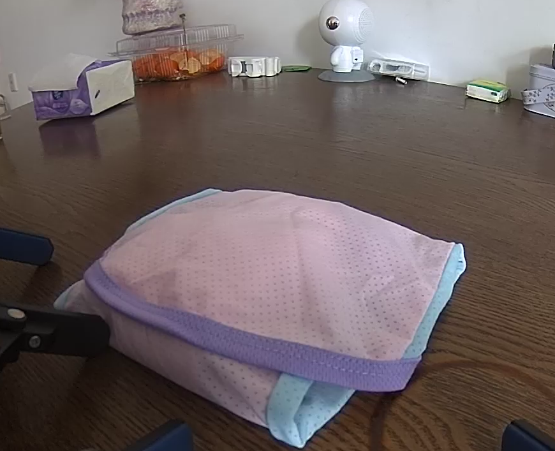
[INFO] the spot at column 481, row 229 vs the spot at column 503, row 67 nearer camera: the spot at column 481, row 229
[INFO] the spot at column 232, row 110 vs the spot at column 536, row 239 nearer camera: the spot at column 536, row 239
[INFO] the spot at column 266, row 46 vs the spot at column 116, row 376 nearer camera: the spot at column 116, row 376
